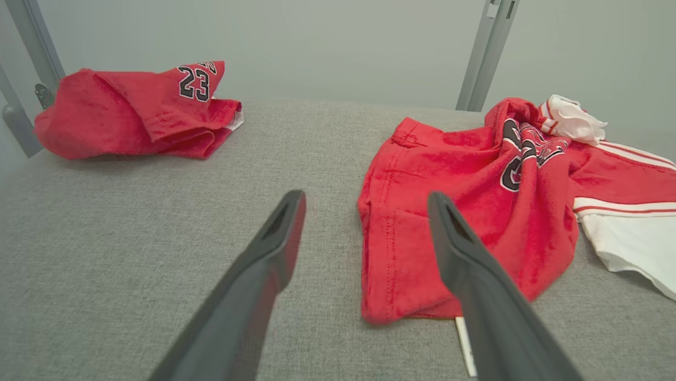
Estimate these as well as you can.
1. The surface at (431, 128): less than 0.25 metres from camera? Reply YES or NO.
NO
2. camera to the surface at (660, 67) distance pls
Approx. 0.668 metres
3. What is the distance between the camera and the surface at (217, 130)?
Approx. 0.334 metres
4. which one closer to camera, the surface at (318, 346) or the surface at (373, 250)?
The surface at (318, 346)
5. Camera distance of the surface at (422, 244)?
Approx. 0.204 metres
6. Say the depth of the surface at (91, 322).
Approx. 0.177 metres
